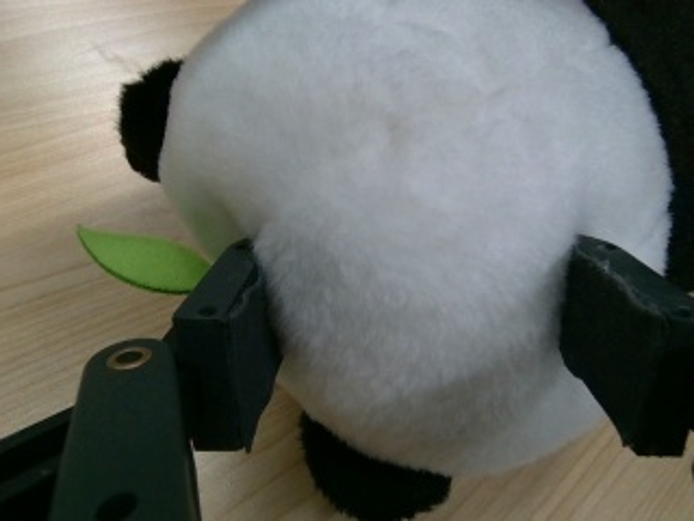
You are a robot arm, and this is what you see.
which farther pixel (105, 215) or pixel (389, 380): pixel (105, 215)
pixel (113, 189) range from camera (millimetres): 185
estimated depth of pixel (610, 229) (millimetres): 86
